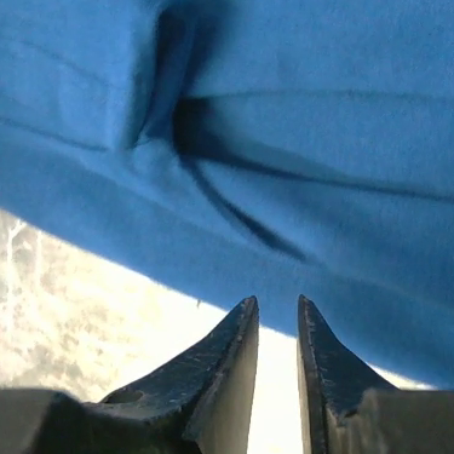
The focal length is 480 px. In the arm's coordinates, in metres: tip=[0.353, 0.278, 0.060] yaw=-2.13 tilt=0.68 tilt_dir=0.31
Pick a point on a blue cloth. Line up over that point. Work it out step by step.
Blue cloth: pixel (421, 148)
Going straight down, the gripper lands at: (327, 268)
Offset right in the image ≈ 0.028 m
Offset up in the image ≈ 0.047 m
Image right, in the arm's axes = (cos(yaw), sin(yaw)) = (cos(-2.13), sin(-2.13)) = (-0.531, -0.848)
Image up, in the arm's axes = (-sin(yaw), cos(yaw)) = (0.848, -0.531)
Move = offset right × image right + offset up × image up = 0.028 × (-0.531, -0.848) + 0.047 × (0.848, -0.531) = (0.025, -0.049) m
New position = tip + move = (0.353, 0.278) + (0.025, -0.049) = (0.378, 0.229) m
Length of the move = √(0.025² + (-0.049)²) = 0.055 m
Lined up before moving (within 0.02 m)? 0.055 ≥ 0.02, so no
